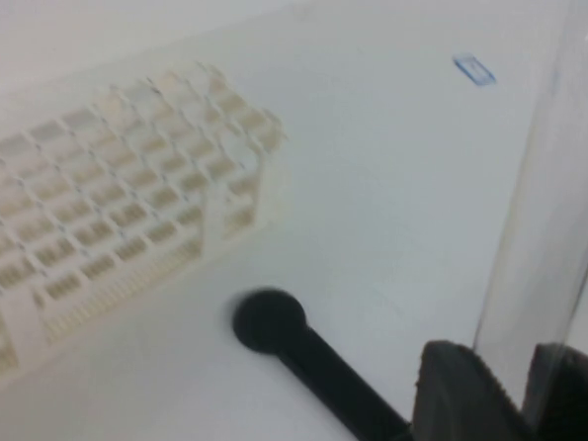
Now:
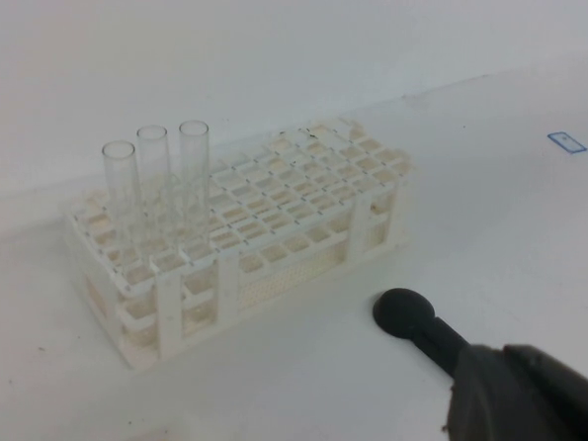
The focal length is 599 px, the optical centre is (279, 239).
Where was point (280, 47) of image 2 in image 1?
[206, 19]
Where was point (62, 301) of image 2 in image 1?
out of view
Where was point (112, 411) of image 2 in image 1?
out of view
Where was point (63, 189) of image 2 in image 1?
out of view
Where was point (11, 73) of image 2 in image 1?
out of view
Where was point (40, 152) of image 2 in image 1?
out of view
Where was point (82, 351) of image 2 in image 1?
out of view
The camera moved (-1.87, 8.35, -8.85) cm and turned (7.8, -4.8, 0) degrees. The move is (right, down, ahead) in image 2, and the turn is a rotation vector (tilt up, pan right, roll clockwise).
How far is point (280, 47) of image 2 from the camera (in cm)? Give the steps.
Same point in image 1: (206, 19)
Lens distortion: small
Without the rotation = (206, 19) rotated by (-7.8, 4.8, 0) degrees = (258, 109)
Parallax in y = 109 − 47 = 62 px
Pixels from centre = 109 − 239 = -130 px
Depth = (focal length × move down − pixels from centre × move ahead) / parallax = (599 × 8.35 − (-130) × (-8.85)) / 62 = (5001.65 − 1150.5) / 62 = 3851.15 / 62 = 62.1 cm
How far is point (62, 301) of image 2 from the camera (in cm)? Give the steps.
Same point in image 1: out of view, so can't triangulate
Depth ≈ 46.9 cm
